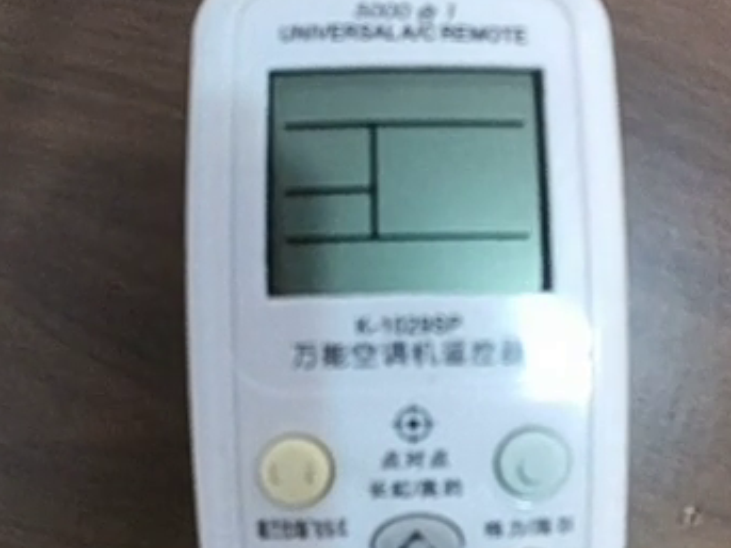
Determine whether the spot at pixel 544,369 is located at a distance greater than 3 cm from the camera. Yes.
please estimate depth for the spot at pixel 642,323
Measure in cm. It's roughly 9.7 cm from the lens.
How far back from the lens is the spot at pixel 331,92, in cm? 7.5 cm from the camera.
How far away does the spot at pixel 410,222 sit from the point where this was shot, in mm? It's 73 mm away.
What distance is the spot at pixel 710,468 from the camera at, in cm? Somewhere near 9.5 cm.
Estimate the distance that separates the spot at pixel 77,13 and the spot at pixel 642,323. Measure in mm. I'd say 97 mm.
